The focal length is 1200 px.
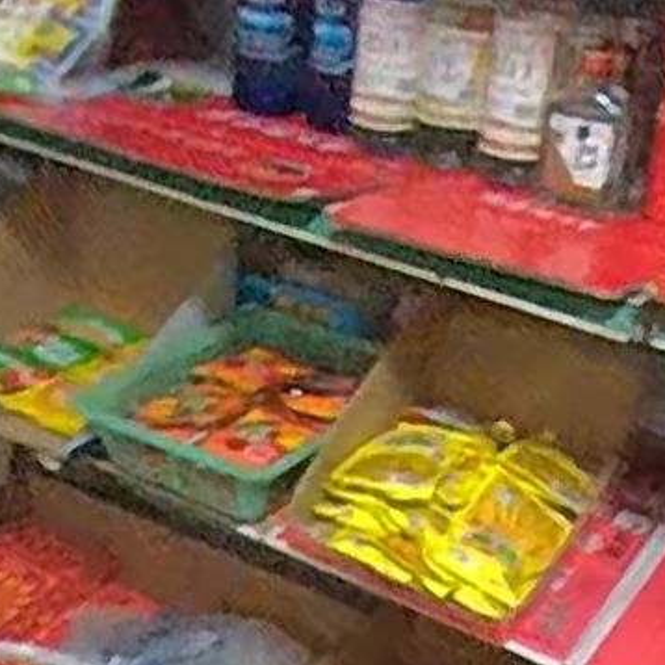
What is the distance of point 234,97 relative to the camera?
4.265 feet

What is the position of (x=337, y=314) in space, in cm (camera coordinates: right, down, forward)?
(0.5, -2.0, 136.6)

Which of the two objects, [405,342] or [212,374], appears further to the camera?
[212,374]

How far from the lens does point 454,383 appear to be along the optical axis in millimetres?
1125

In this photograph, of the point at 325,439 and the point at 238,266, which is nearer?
the point at 325,439

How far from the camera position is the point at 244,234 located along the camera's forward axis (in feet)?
4.35

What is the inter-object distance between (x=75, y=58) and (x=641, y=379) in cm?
66.9

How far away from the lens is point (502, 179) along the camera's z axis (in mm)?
1084

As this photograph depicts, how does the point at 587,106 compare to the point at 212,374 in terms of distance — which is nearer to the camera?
the point at 587,106

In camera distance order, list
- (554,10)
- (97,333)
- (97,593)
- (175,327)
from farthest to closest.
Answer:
(97,593) → (97,333) → (175,327) → (554,10)

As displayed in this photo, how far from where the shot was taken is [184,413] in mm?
1110

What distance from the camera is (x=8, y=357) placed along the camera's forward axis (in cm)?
130.4

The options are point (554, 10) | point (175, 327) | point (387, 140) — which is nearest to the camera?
point (554, 10)

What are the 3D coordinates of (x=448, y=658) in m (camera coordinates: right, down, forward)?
(0.130, 0.367, 1.328)

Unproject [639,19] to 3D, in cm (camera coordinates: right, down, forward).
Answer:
(25.5, -25.8, 100.7)

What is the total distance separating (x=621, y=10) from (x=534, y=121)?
114mm

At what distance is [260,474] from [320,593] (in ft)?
1.08

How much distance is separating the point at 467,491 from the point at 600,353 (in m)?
0.20

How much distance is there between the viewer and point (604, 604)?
38.98 inches

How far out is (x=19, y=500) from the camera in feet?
5.04

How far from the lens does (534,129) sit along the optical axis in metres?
1.05

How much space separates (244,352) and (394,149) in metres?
0.30

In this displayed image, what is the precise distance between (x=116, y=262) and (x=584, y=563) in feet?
2.37
